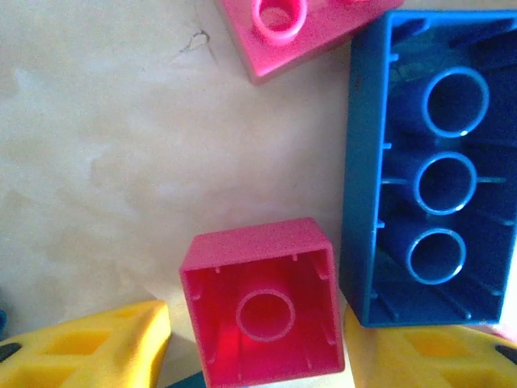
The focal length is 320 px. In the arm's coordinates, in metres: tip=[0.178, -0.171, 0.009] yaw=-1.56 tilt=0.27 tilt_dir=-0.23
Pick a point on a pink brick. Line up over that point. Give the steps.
Pink brick: at (236, 272)
Going straight down, the gripper lands at: (255, 312)
Error right in the image: about -0.005 m
Error up in the image: about 0.016 m
Image right, in the arm's axes = (cos(yaw), sin(yaw)) = (cos(-1.56), sin(-1.56)) = (0.011, -1.000)
Image up, in the arm's axes = (-sin(yaw), cos(yaw)) = (1.000, 0.011)
Move = error right * image right + error up * image up = -0.005 * (0.011, -1.000) + 0.016 * (1.000, 0.011) = (0.016, 0.005) m
New position = tip + move = (0.178, -0.171) + (0.016, 0.005) = (0.194, -0.166) m
Distance to move = sqrt(0.016^2 + 0.005^2) = 0.017 m
Lined up already (within 0.02 m)? 0.017 < 0.02, so yes
